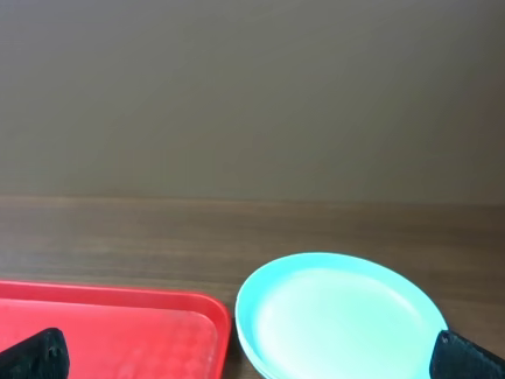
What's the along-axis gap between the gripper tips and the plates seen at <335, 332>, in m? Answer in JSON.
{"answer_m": 0.199}

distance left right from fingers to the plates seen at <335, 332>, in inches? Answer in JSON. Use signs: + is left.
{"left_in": -3.1}

